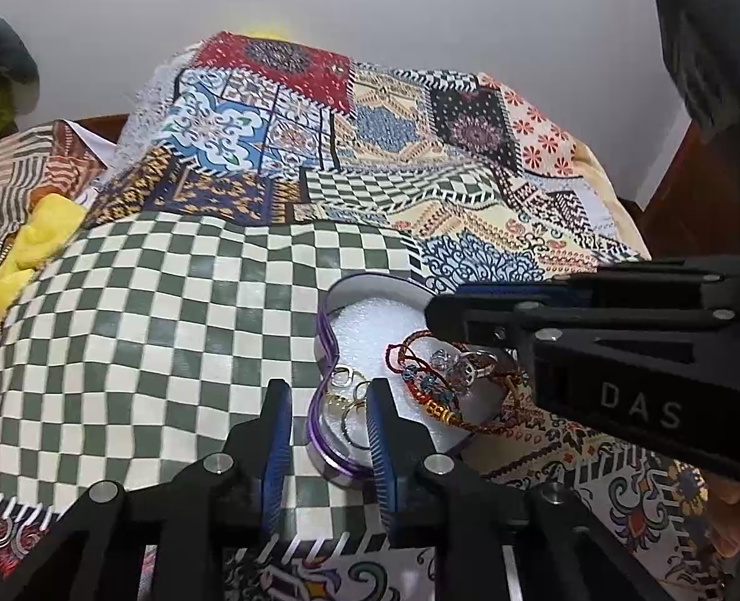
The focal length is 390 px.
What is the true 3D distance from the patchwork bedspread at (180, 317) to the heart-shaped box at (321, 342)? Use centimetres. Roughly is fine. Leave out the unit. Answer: 7
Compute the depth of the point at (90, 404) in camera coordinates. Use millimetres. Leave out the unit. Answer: 135
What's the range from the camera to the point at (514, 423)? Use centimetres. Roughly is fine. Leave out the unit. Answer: 15
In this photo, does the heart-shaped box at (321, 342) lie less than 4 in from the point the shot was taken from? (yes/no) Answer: No.
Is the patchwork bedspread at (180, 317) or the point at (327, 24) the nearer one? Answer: patchwork bedspread at (180, 317)
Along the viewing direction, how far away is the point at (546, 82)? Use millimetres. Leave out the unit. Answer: 1273
